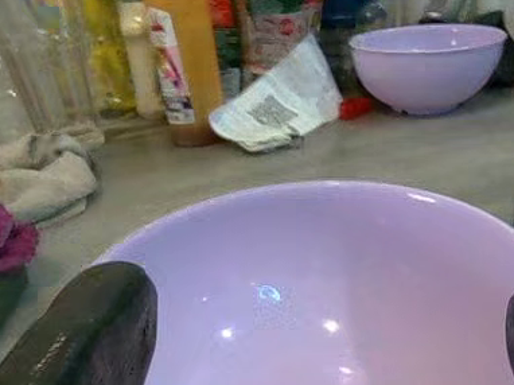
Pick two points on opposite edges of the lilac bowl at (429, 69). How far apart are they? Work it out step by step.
Actual size: about 12.3 cm
Edges: (358, 74), (495, 66)
Size in pixels = sqrt((495 - 358)^2 + (74 - 66)^2) = 137 px
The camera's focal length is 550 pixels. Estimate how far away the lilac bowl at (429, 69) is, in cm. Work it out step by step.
Depth = focal length * actual size / size in pixels = 550 * 12.3 / 137 = 49.4 cm
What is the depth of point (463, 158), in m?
0.418
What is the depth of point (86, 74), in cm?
53.8
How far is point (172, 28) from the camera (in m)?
0.442
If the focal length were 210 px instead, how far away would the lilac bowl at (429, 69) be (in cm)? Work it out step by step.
Depth = focal length * actual size / size in pixels = 210 * 12.3 / 137 = 18.9 cm
